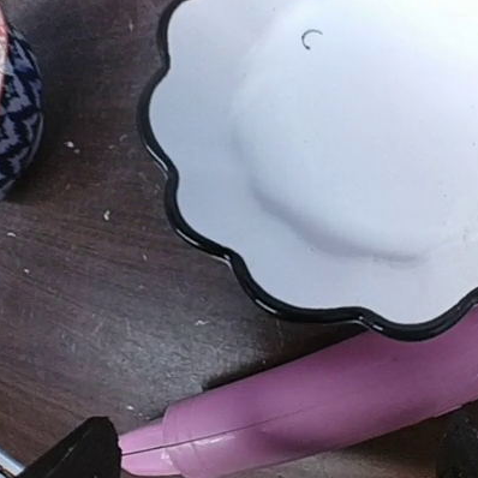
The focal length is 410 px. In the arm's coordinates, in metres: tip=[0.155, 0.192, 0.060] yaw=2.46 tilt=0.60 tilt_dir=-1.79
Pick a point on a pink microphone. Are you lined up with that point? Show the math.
Pink microphone: pixel (386, 390)
Going straight down, the gripper lands at: (295, 420)
Offset right in the image ≈ 0.025 m
Offset up in the image ≈ 0.010 m
Image right, in the arm's axes = (cos(yaw), sin(yaw)) = (cos(2.46), sin(2.46)) = (-0.777, 0.630)
Image up, in the arm's axes = (-sin(yaw), cos(yaw)) = (-0.630, -0.777)
Move = offset right × image right + offset up × image up = 0.025 × (-0.777, 0.630) + 0.010 × (-0.630, -0.777) = (-0.026, 0.008) m
Target = tip + move = (0.155, 0.192) + (-0.026, 0.008) = (0.129, 0.200) m
Distance to move = √((-0.026)² + 0.008²) = 0.027 m
Lined up (within 0.02 m)? 0.027 ≥ 0.02, so no
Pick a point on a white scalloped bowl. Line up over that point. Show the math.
White scalloped bowl: pixel (169, 120)
Going straight down, the gripper lands at: (295, 420)
Offset right in the image ≈ -0.036 m
Offset up in the image ≈ 0.090 m
Image right, in the arm's axes = (cos(yaw), sin(yaw)) = (cos(2.46), sin(2.46)) = (-0.777, 0.630)
Image up, in the arm's axes = (-sin(yaw), cos(yaw)) = (-0.630, -0.777)
Move = offset right × image right + offset up × image up = -0.036 × (-0.777, 0.630) + 0.090 × (-0.630, -0.777) = (-0.029, -0.093) m
Target = tip + move = (0.155, 0.192) + (-0.029, -0.093) = (0.126, 0.099) m
Distance to move = √((-0.029)² + (-0.093)²) = 0.097 m
Lined up to begin with (within 0.02 m)? 0.097 ≥ 0.02, so no
